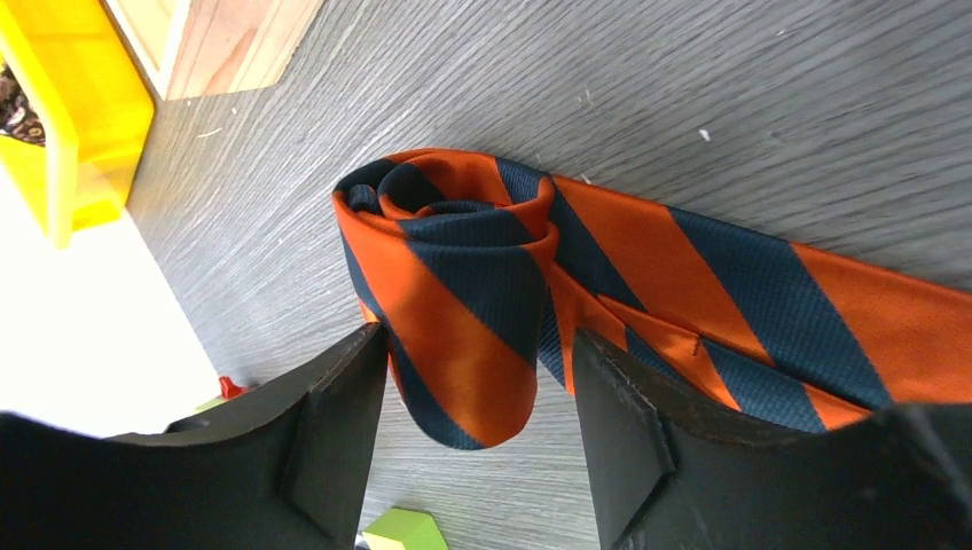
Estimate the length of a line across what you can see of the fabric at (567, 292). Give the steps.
Physical span ≈ 12.4 cm
Endpoints: (362, 303), (906, 276)
Apparent span = √((906 − 362)² + (303 − 276)²) = 545 px
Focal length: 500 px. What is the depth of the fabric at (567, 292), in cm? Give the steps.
Distance = focal length × physical span ÷ apparent span = 500 × 12.4 ÷ 545 = 11.4 cm
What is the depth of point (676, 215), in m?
0.127
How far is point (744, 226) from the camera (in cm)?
12.0
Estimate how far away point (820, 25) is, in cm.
9.6
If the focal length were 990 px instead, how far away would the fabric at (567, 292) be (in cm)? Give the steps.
Distance = focal length × physical span ÷ apparent span = 990 × 12.4 ÷ 545 = 22.5 cm
